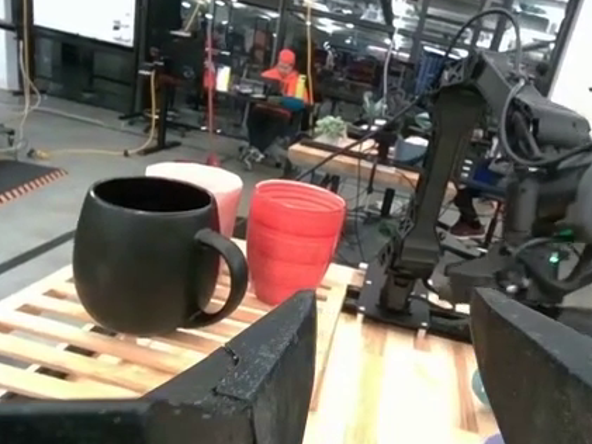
Would you say the point at (280, 298) is behind the point at (159, 28), depth-wise, from the camera's view? Write 1 for yes and 0 for no.
0
What's the distance from my viewpoint to the point at (349, 380)? Round it. Answer in a sentence.
That's 2 ft.
How far is the point at (59, 82) from me, looking through this camera? Round it. Tell me briefly.
Looks like 19 ft.
How far away from the viewer does the point at (563, 3) sit? Round it. Tell me briefly.
Maybe 16 ft.
Say whether the point at (435, 284) is located less than 1.4 ft from the camera that shot this. Write 1 for yes and 0 for no.
0
What is the true 3D distance from the point at (280, 298) to the point at (159, 28)? Round it. Tell me briefly.
Roughly 18 ft.
how far apart the point at (65, 132) and the point at (563, 3)
Round it. Tell me briefly.
~19 ft
